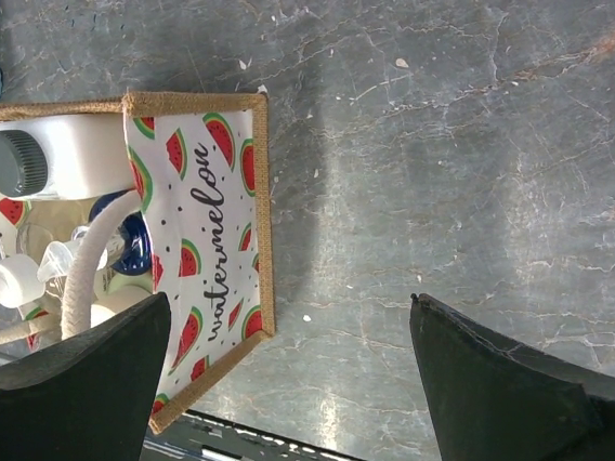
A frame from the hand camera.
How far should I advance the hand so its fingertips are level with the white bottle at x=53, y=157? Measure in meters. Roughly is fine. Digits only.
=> 0.11
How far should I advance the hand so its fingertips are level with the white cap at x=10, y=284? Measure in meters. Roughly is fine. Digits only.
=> 0.07
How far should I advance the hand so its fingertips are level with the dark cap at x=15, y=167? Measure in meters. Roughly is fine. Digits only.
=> 0.10
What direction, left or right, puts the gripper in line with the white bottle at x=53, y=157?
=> left
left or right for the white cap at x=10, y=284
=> left
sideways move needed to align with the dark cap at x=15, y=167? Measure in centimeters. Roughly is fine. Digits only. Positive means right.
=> -14
